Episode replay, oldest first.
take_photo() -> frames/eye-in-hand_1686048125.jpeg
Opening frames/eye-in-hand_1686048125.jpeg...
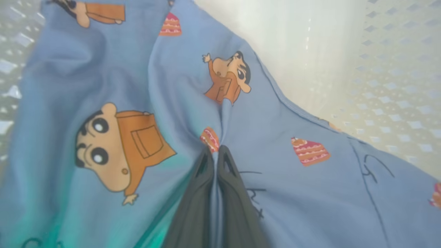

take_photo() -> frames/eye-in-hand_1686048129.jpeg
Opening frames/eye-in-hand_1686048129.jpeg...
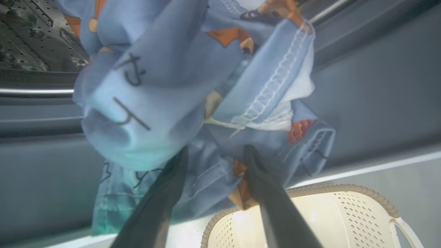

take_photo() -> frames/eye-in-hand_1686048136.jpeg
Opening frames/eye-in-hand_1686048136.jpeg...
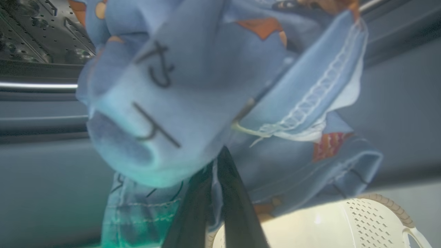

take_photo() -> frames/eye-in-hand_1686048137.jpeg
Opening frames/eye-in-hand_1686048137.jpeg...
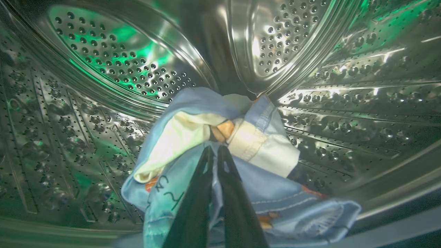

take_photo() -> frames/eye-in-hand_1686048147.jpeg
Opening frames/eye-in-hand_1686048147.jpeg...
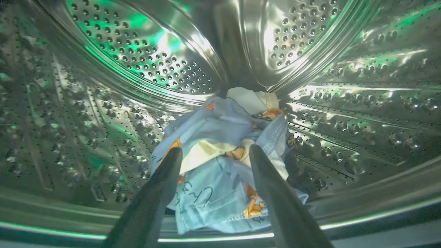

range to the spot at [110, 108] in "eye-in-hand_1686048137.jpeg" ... 31.4 centimeters
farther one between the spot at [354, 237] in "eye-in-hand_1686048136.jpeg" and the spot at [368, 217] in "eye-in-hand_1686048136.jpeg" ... the spot at [354, 237] in "eye-in-hand_1686048136.jpeg"
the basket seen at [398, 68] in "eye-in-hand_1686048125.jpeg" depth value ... 12.7 centimeters
